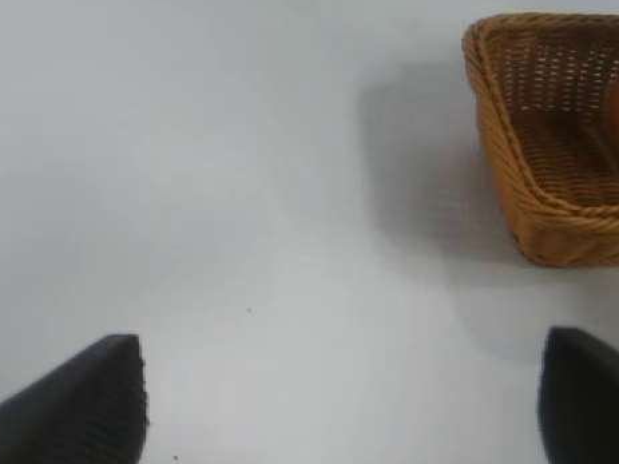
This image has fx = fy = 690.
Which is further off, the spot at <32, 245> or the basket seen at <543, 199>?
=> the spot at <32, 245>
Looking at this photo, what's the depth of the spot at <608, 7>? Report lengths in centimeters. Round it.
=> 65 cm
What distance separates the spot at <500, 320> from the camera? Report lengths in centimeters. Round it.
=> 43 cm
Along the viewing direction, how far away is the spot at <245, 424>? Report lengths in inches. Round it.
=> 15 in
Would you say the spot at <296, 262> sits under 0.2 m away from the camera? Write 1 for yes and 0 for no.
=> 0
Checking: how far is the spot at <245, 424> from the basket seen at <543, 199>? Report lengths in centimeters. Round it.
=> 21 cm
